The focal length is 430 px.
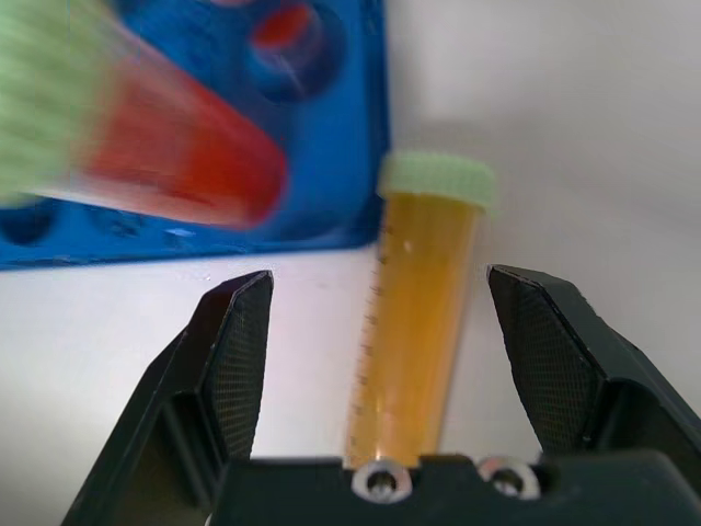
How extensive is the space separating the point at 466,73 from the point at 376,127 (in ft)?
0.130

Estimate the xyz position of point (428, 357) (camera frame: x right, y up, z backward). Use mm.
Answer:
(24, -28, -126)

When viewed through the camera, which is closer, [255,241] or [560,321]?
[560,321]

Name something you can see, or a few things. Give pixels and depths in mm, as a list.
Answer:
- orange tube (418, 329): 124 mm

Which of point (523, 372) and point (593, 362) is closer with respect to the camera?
point (593, 362)

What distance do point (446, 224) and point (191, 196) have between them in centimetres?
6.8

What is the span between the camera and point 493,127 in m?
0.141

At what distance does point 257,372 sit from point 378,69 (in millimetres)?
97

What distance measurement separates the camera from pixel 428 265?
121mm

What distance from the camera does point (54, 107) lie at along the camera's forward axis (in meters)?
0.067

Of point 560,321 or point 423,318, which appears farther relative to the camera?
point 423,318

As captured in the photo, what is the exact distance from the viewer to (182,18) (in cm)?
14.0

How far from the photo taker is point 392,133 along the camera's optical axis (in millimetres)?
149

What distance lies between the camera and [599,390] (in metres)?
0.063

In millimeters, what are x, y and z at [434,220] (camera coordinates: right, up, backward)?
(25, 11, -119)

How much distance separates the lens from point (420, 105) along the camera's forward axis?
14.7cm

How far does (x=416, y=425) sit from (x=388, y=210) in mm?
64

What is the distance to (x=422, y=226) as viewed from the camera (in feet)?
0.394
